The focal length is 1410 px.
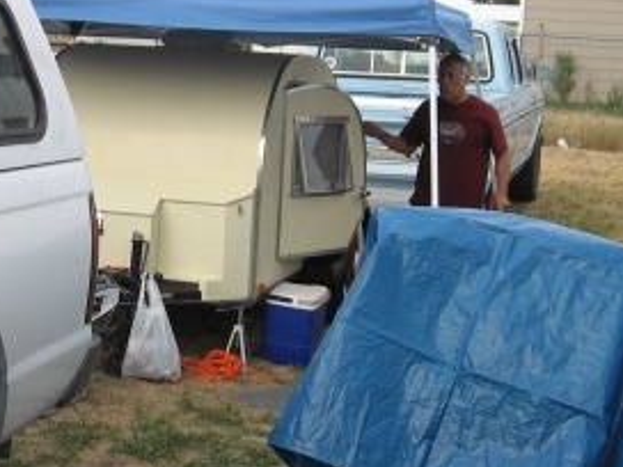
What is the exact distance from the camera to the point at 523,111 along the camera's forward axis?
1408cm

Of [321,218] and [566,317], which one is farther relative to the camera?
[321,218]

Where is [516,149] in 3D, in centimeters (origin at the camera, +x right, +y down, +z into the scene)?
(196, -81, 1378)

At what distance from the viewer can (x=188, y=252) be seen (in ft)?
24.8

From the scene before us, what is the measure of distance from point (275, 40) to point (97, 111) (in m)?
1.30

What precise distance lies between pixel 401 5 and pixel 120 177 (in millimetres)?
1835

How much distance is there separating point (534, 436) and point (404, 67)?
9.09 metres

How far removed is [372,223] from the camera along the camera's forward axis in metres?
4.61

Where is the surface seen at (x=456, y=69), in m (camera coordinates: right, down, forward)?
(0.91, -1.03, 8.99)

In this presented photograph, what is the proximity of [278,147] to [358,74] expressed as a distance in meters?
4.96

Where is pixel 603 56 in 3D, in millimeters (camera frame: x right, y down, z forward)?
(5874, -3592, 29059)

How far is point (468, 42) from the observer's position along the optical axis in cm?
913

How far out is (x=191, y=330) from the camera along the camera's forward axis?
865 centimetres

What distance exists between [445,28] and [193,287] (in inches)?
85.7

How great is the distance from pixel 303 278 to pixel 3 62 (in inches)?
192

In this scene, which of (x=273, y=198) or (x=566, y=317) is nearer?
(x=566, y=317)

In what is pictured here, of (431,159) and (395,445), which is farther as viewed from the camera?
(431,159)

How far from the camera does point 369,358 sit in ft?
14.3

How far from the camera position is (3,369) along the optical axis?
3.75m

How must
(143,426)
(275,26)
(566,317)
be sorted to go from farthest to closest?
(275,26) → (143,426) → (566,317)

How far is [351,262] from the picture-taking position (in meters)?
8.91

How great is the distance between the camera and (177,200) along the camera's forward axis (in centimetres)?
752

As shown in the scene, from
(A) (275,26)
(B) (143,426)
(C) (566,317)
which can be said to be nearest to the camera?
(C) (566,317)
